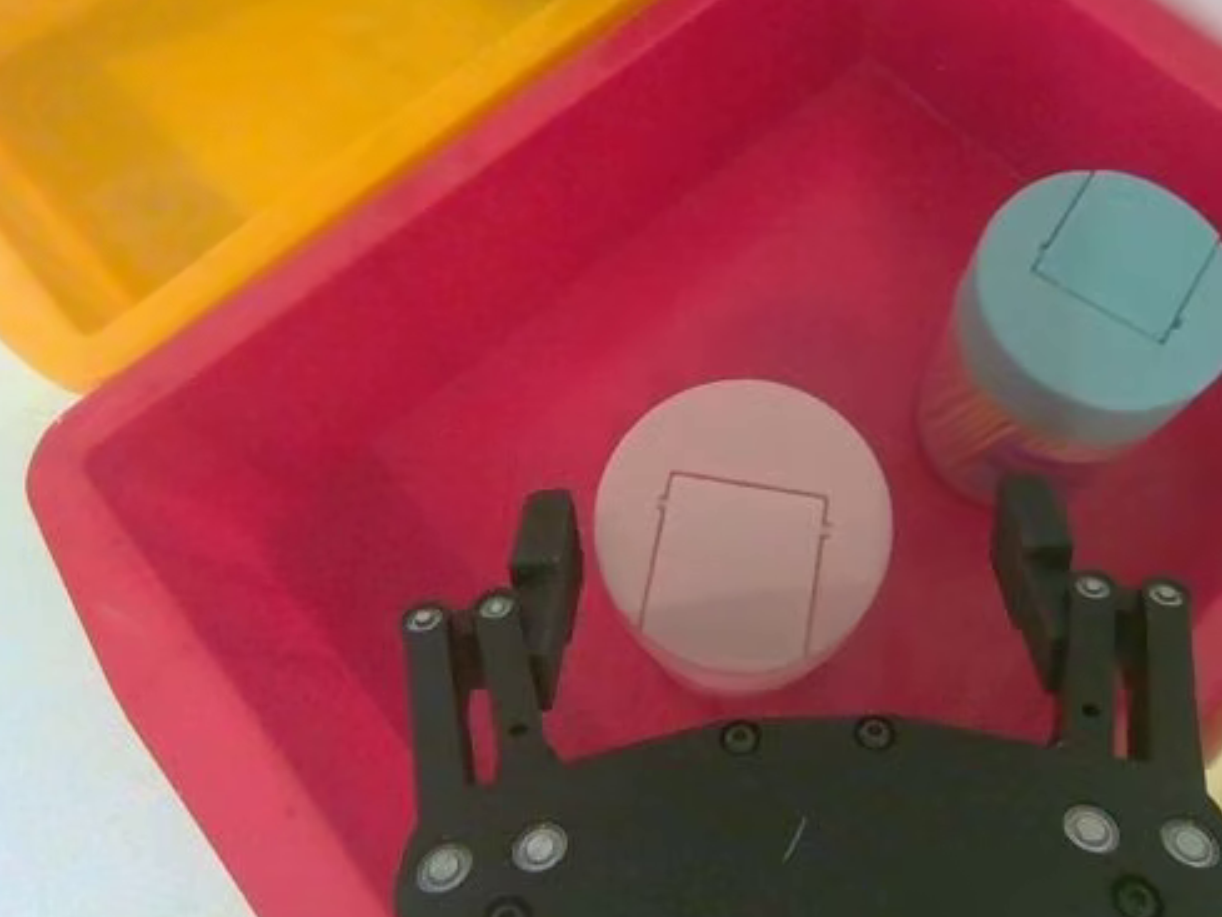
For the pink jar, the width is 4.8cm.
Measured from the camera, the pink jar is 15.9cm away.
